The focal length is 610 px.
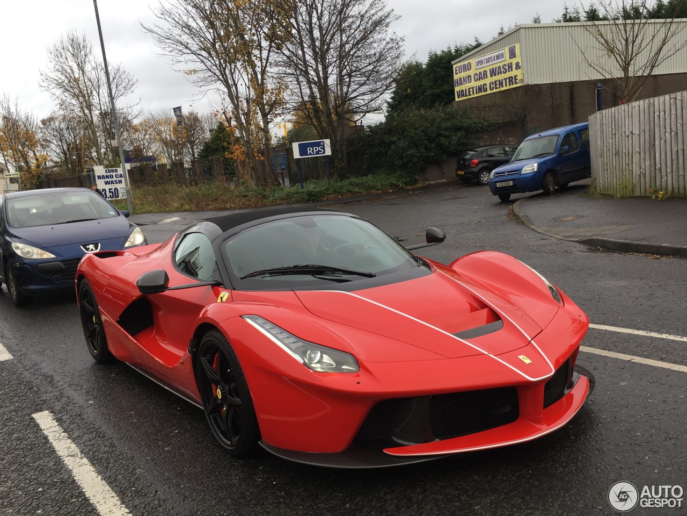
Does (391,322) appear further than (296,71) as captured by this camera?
No

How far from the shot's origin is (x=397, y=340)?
2.92m

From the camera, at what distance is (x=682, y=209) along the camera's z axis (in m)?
10.7

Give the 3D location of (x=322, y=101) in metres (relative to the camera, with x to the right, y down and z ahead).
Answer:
(-0.91, -6.72, 26.34)

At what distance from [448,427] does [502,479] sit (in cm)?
35

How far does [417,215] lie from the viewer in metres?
16.3

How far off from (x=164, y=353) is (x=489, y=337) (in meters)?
2.17

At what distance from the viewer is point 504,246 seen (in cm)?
1020

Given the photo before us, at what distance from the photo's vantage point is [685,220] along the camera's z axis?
9.75 metres

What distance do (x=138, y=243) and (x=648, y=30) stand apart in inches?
1309

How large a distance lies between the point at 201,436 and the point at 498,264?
225cm

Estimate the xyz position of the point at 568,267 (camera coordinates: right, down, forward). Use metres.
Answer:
(2.91, 0.13, 7.94)

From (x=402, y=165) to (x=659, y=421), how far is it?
1003 inches

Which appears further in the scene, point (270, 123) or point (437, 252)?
point (270, 123)

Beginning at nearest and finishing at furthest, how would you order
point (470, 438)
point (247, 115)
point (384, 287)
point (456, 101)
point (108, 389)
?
1. point (470, 438)
2. point (384, 287)
3. point (108, 389)
4. point (247, 115)
5. point (456, 101)

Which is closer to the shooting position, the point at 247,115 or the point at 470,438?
the point at 470,438

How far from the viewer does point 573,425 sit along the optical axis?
326cm

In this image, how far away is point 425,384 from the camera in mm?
2637

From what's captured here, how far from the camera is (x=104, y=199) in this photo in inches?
377

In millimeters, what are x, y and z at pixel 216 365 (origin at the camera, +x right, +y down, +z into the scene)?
(-687, 580, 3307)

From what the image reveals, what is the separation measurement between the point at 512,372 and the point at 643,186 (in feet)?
38.2

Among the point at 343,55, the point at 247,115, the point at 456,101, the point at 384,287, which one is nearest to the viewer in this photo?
the point at 384,287

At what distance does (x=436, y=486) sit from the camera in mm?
2766
